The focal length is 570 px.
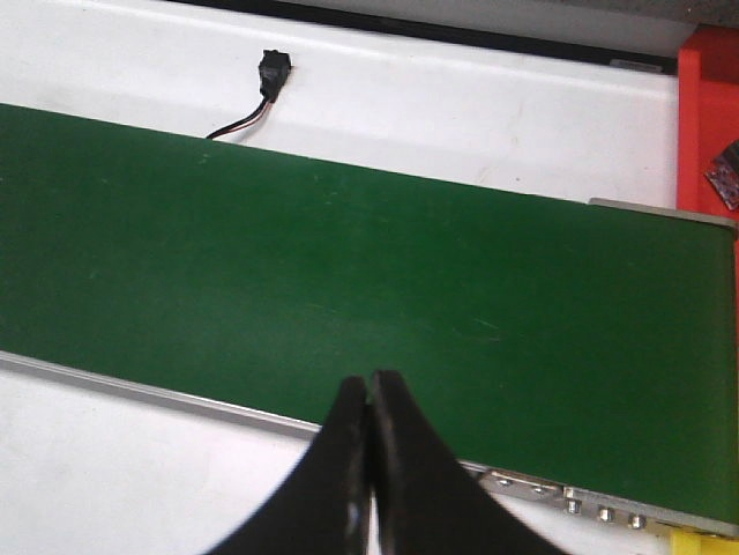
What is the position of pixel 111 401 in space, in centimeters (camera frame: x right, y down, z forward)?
(-15.4, 8.3, 34.6)

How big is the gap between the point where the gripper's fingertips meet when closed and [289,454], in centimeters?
23.3

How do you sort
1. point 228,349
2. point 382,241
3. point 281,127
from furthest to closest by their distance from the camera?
point 281,127 → point 382,241 → point 228,349

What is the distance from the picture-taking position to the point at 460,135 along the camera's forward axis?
1.383 feet

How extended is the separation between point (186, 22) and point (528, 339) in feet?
1.270

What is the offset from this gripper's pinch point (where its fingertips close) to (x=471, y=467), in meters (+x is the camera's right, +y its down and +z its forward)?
(0.046, 0.061, 0.146)

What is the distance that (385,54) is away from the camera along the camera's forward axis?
45.7cm

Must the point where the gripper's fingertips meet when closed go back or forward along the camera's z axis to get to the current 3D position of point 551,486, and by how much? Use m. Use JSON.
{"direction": "forward", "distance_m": 0.140}

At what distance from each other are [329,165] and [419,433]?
0.841ft

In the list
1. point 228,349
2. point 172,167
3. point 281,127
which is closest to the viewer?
point 228,349

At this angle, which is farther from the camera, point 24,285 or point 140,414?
point 140,414

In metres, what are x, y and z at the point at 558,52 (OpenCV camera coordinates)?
(0.151, -0.166, 0.449)

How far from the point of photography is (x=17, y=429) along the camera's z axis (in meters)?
0.342

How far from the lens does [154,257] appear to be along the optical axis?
12.25 inches

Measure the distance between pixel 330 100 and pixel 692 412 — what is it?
317mm

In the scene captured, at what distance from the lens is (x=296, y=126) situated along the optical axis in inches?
17.00

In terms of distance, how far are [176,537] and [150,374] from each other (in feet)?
0.326

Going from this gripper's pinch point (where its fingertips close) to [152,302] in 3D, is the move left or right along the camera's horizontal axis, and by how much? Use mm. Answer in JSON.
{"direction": "left", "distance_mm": 115}

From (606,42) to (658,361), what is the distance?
27.0cm

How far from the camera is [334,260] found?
0.306 metres

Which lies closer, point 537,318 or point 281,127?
point 537,318

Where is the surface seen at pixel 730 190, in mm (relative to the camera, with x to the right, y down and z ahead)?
(237, -48, 374)

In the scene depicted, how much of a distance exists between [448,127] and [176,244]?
22.0 centimetres

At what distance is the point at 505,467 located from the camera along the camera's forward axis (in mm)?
260

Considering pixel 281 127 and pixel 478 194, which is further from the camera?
pixel 281 127

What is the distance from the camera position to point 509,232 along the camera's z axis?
1.010ft

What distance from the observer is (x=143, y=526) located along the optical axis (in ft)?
1.039
